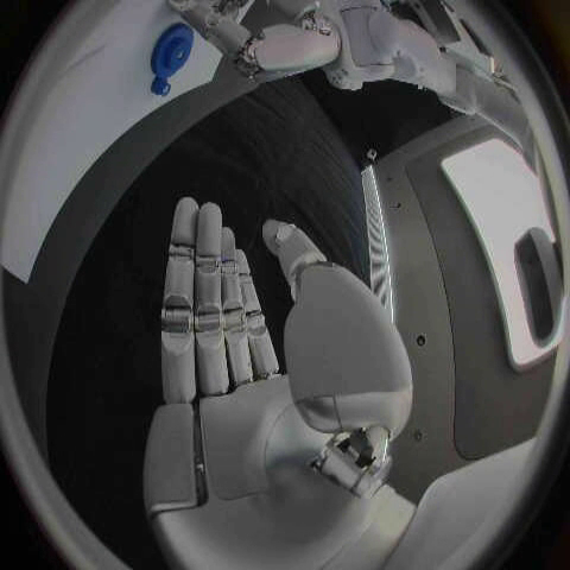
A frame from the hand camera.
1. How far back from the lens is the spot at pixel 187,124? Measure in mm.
Looks like 251 millimetres.
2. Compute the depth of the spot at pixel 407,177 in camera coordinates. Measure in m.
1.734 metres.
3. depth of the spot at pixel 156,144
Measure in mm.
About 195 millimetres.
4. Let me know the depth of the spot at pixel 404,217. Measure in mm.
It's about 1692 millimetres away.
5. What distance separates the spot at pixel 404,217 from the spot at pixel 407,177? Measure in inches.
About 24.3 inches apart.
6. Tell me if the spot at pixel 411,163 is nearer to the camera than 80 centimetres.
nope
